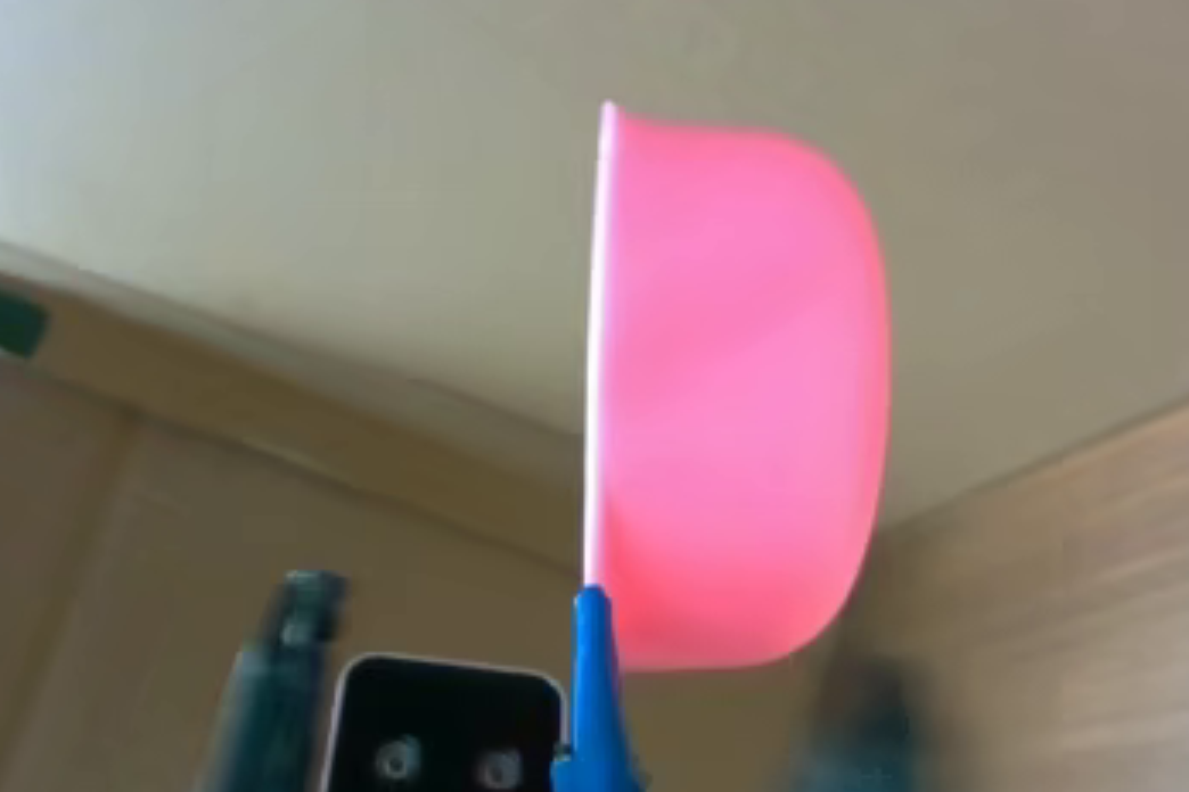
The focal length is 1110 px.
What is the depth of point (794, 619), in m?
0.12
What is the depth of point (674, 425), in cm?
12.0
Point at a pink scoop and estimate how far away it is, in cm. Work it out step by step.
Position in the image: (736, 305)
Opposite edges: (731, 662), (743, 130)
Size in pixels = √((743 - 731)² + (662 - 130)²) = 532 px
True size ≈ 6.3 cm
Depth = focal length · true size / size in pixels = 1110 · 6.3 / 532 = 13.1 cm
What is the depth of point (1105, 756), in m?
0.60
